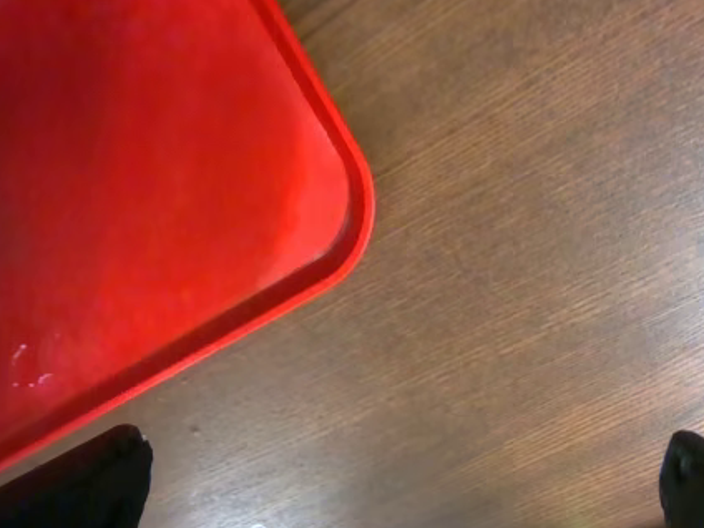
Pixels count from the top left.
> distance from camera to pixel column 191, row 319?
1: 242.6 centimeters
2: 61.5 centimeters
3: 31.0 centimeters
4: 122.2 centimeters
3
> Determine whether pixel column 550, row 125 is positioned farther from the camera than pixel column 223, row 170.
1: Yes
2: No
2
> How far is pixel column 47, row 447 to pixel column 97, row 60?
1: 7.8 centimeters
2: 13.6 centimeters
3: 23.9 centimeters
3
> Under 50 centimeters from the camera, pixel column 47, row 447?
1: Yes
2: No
1
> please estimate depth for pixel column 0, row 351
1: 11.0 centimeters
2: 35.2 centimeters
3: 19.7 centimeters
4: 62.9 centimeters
2
